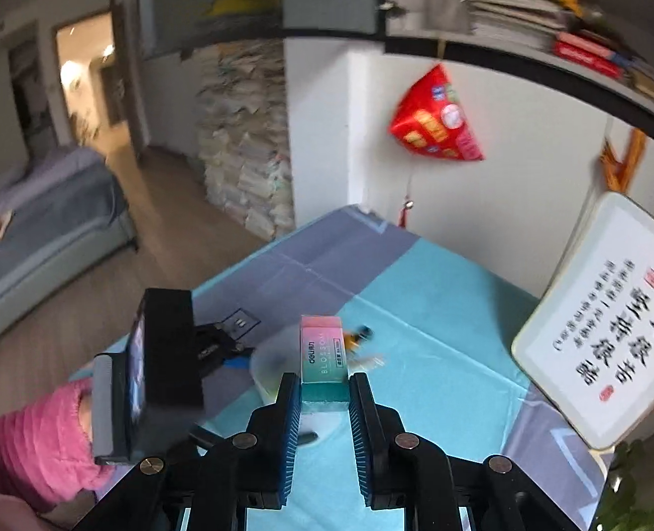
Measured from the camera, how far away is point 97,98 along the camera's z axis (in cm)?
293.9

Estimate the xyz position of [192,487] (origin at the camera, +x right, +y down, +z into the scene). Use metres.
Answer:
(-0.035, 0.055, 0.058)

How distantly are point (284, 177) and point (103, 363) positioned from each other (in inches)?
41.29

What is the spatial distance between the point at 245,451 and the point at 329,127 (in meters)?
0.780

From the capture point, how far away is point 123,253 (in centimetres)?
140.7

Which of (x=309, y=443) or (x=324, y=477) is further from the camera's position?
(x=309, y=443)

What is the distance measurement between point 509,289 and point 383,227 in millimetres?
242

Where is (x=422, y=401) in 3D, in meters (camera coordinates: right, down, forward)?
(0.099, 0.138, 0.285)

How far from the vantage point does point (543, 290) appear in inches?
22.25

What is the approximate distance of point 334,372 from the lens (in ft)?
0.400

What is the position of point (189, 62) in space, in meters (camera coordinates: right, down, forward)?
(-1.007, -1.568, 1.799)

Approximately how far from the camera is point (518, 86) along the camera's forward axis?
0.419 metres

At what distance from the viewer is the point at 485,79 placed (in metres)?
0.459

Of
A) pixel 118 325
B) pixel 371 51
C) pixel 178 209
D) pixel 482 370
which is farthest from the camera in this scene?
pixel 178 209

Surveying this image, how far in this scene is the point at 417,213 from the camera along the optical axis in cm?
74.3

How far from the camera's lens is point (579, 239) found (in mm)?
259

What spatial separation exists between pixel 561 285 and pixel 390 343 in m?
0.216

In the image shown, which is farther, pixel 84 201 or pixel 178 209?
pixel 178 209

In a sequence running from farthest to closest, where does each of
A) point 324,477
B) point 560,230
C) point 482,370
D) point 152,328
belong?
1. point 560,230
2. point 482,370
3. point 324,477
4. point 152,328

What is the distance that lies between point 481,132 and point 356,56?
12.76 inches

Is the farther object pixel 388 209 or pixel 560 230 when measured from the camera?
pixel 388 209

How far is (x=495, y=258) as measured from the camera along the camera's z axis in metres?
0.631

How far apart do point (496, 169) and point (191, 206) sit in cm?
169.1
